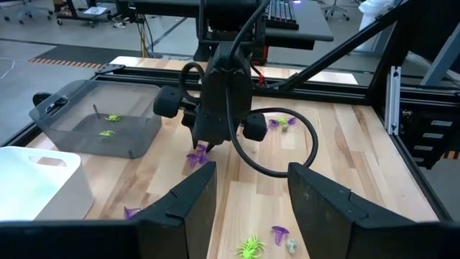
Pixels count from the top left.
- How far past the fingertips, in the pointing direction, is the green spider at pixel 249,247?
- 5.4 inches
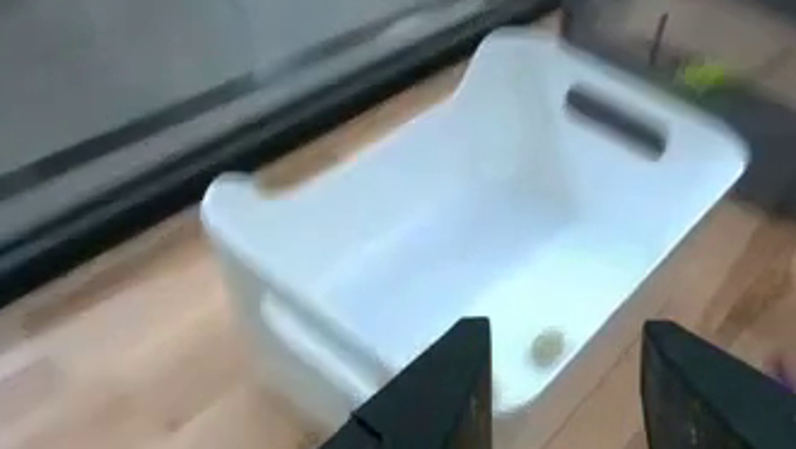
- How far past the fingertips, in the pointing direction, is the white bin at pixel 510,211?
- 11.1 inches
